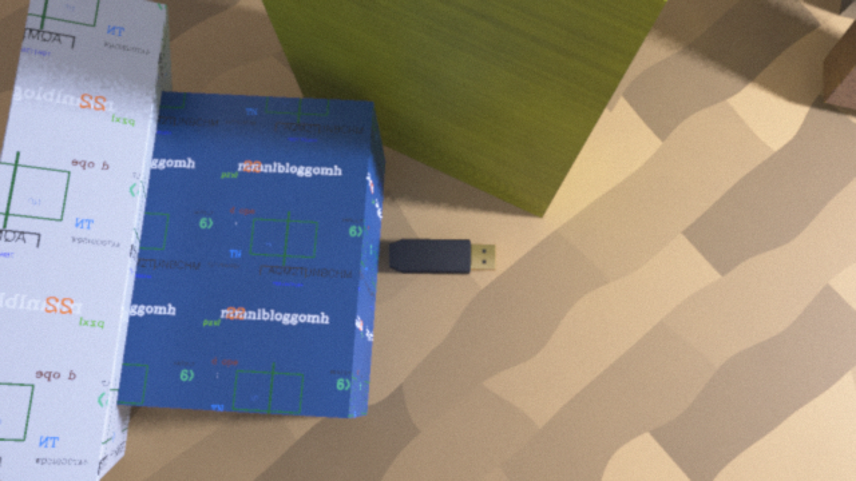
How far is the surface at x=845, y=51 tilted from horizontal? 90 deg
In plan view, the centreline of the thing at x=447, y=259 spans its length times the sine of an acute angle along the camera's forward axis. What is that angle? 1 deg
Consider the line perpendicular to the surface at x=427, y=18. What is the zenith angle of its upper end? 90 deg
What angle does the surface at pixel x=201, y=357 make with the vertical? 90 deg
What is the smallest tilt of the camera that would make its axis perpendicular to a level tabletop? 12 deg
